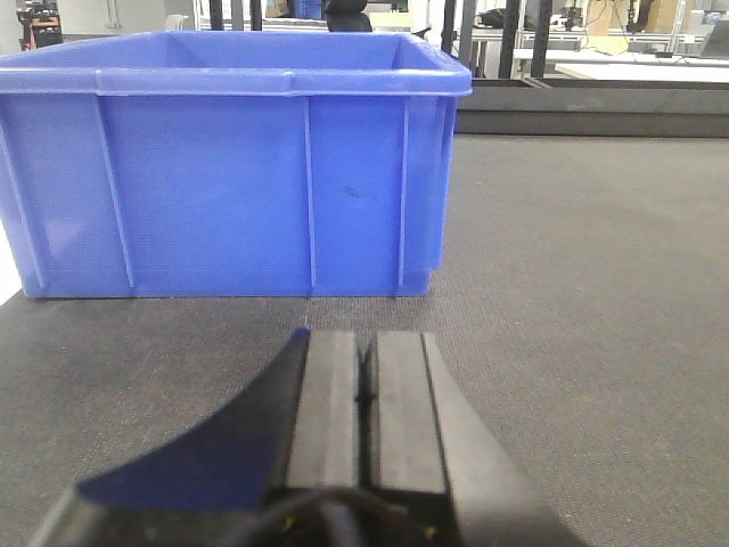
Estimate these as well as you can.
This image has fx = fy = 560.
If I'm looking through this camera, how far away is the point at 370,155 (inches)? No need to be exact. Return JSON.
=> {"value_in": 15}
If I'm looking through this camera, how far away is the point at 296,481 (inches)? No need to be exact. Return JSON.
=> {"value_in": 3}
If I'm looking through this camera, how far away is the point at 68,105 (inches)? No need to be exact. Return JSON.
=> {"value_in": 14}
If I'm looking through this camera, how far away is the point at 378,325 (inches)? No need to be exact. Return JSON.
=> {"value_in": 16}
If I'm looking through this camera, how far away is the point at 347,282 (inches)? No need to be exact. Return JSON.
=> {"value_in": 17}
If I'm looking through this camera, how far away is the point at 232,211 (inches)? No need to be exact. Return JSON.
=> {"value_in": 16}
